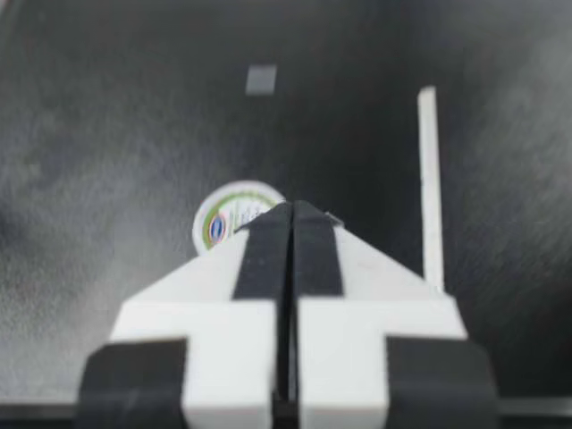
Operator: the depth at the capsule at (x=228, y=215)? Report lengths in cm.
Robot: 29.1
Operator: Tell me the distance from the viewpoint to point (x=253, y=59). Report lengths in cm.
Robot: 38.7
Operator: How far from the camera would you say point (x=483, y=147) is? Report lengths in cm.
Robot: 33.6
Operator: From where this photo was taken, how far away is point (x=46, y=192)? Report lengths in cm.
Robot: 35.4
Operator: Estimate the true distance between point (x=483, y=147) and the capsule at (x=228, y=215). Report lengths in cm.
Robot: 15.8
